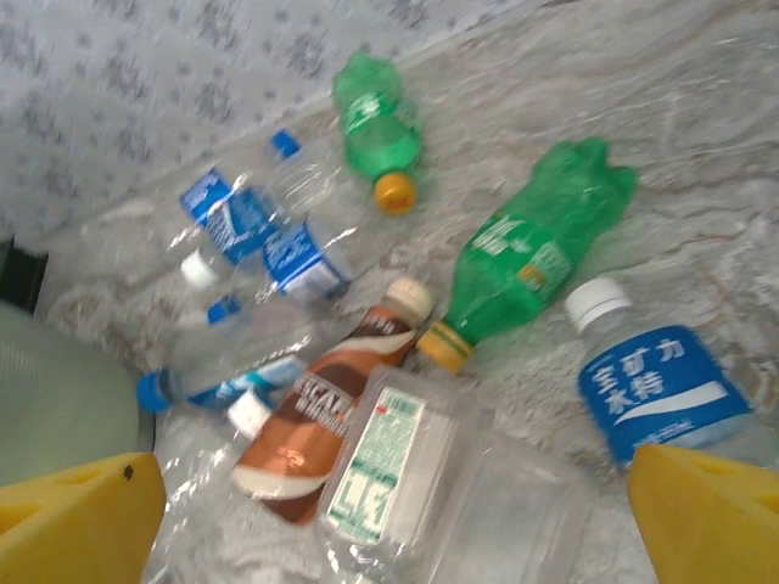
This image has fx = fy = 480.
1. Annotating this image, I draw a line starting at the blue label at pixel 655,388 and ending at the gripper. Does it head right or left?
left
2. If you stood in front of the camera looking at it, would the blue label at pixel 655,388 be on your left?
yes
